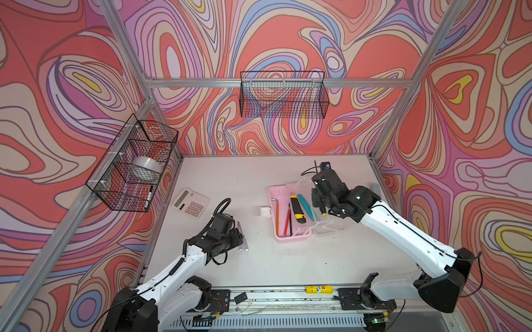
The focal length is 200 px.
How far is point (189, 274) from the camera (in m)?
0.534
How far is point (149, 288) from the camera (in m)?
0.441
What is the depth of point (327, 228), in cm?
83.8
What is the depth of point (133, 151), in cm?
80.1
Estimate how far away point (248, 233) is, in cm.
93.3
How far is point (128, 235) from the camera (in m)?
0.821
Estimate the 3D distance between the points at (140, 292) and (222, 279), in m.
0.428
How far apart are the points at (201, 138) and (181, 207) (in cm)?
42.7
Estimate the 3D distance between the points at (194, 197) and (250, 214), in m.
0.296
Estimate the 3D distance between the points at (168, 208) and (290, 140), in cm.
75.9
